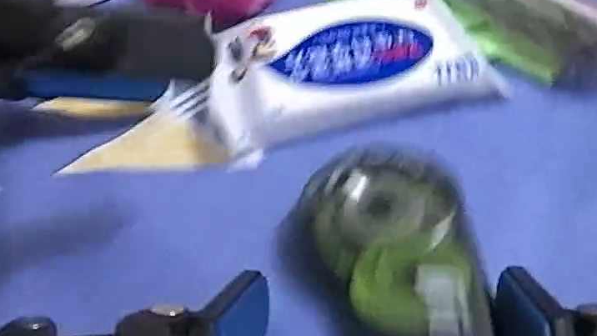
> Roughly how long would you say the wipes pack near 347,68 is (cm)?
10.5
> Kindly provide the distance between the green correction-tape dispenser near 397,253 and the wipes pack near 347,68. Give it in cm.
11.2
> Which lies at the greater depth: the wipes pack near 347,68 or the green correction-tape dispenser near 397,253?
wipes pack
